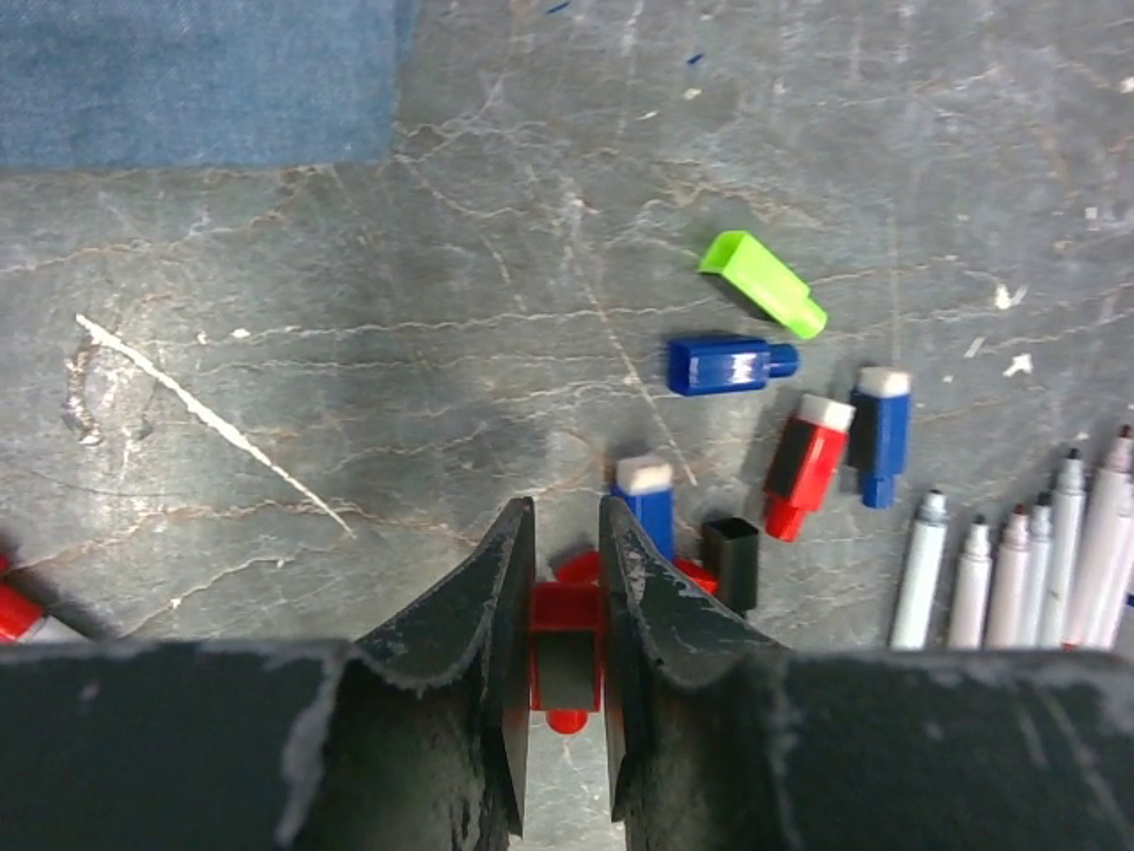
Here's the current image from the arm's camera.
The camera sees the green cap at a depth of 16.2 cm.
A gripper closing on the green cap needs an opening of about 1.1 cm.
